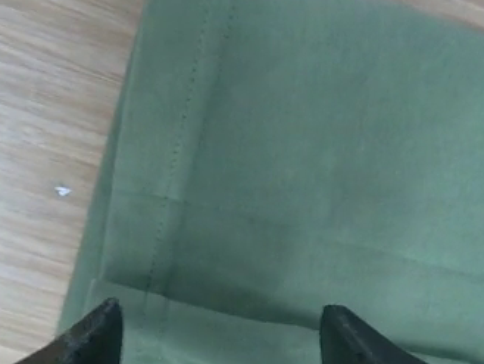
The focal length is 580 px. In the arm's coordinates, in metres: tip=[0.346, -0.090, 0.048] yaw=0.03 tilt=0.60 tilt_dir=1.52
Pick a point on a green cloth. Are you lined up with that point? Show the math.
Green cloth: at (322, 145)
Where the gripper would land if lowered straight down: (219, 271)
Gap right in the image ≈ 0.030 m
Gap up in the image ≈ 0.040 m
Image right, in the arm's axes = (cos(yaw), sin(yaw)) = (cos(0.03), sin(0.03)) = (1.000, 0.030)
Image up, in the arm's axes = (-sin(yaw), cos(yaw)) = (-0.030, 1.000)
Move = gap right * image right + gap up * image up = 0.030 * (1.000, 0.030) + 0.040 * (-0.030, 1.000) = (0.029, 0.041) m
Target = tip + move = (0.346, -0.090) + (0.029, 0.041) = (0.375, -0.049) m
Length of the move = sqrt(0.029^2 + 0.041^2) = 0.050 m
Lined up (within 0.02 m)? 0.050 >= 0.02, so no
